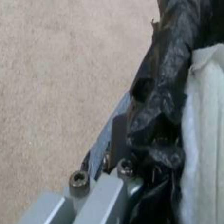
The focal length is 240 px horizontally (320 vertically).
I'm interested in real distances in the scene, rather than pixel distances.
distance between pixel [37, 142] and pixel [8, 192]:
8.8 cm
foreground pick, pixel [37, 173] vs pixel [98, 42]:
Pixel [37, 173]
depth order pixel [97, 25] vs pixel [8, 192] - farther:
Pixel [97, 25]
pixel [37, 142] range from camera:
48.7 cm
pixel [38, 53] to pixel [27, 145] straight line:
20.9 cm
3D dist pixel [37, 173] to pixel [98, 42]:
34.5 cm
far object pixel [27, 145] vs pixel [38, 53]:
Pixel [38, 53]
